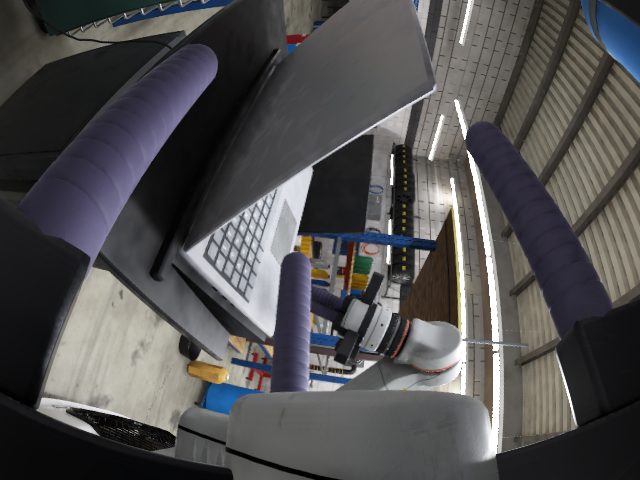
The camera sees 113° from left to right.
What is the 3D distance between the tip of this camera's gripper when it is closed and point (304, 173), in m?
0.562

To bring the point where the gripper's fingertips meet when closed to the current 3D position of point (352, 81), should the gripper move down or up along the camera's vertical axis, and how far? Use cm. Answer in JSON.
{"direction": "up", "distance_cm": 7.1}

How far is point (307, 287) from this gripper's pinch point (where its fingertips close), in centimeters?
6.5

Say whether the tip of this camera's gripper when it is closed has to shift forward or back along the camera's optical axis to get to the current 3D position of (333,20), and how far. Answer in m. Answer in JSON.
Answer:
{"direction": "forward", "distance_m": 0.260}

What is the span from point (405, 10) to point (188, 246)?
29.0 cm

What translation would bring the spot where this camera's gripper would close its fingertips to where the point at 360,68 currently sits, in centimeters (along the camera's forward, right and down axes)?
(6.5, 2.4, -8.3)

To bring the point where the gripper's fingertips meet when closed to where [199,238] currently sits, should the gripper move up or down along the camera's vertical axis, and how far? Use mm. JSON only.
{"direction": "down", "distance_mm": 34}

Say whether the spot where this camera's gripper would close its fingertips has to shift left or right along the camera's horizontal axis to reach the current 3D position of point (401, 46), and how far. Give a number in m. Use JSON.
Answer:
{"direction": "right", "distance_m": 0.047}

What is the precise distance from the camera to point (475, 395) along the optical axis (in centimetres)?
564.8

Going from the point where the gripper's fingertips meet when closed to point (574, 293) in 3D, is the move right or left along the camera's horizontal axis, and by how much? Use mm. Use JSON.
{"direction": "right", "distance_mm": 58}

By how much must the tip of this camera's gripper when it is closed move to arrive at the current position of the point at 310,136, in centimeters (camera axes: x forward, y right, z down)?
(6.3, -1.0, -3.1)

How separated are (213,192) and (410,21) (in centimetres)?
25.0

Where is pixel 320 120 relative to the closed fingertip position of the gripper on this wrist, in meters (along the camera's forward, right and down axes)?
(0.065, -0.003, -0.043)

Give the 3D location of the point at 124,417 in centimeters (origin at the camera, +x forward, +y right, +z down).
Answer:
(145.5, -113.9, 103.4)

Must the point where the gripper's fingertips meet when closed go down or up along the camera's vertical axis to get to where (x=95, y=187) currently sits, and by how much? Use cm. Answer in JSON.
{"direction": "down", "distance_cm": 2.7}

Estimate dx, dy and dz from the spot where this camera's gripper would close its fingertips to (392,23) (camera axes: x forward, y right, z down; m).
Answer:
(0.072, 0.053, -0.133)

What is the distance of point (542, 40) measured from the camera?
496.0 cm

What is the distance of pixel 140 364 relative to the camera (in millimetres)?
2130

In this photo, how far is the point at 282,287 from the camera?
16.1cm

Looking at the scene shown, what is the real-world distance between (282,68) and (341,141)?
0.363m
